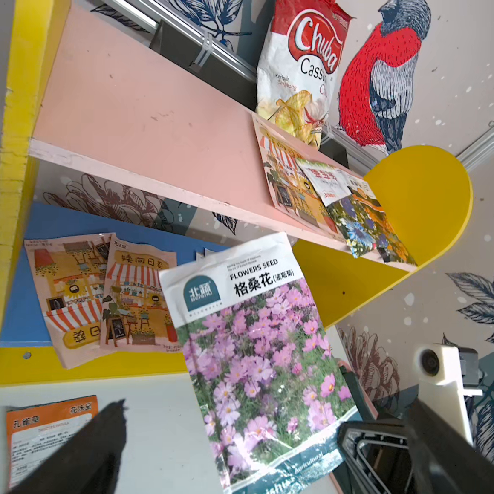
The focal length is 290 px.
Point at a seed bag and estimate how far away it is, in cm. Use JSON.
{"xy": [275, 402], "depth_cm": 20.1}
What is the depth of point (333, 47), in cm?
45.4
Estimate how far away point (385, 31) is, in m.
0.517
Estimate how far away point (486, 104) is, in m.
0.692
